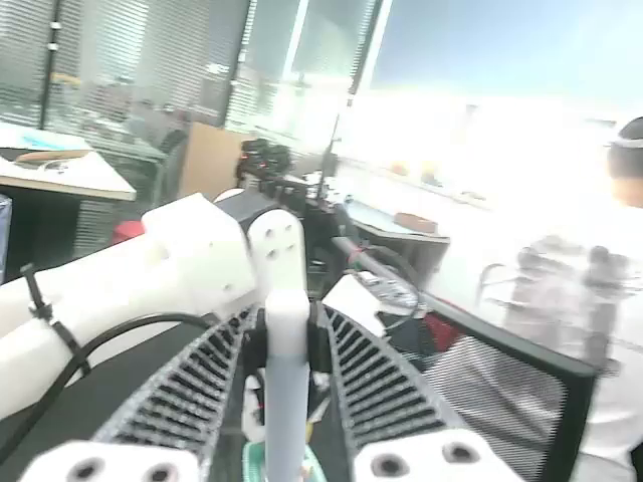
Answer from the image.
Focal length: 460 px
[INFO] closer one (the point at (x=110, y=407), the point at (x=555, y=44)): the point at (x=110, y=407)
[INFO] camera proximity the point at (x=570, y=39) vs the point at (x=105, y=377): the point at (x=105, y=377)
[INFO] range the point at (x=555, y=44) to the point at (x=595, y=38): 0.6 feet
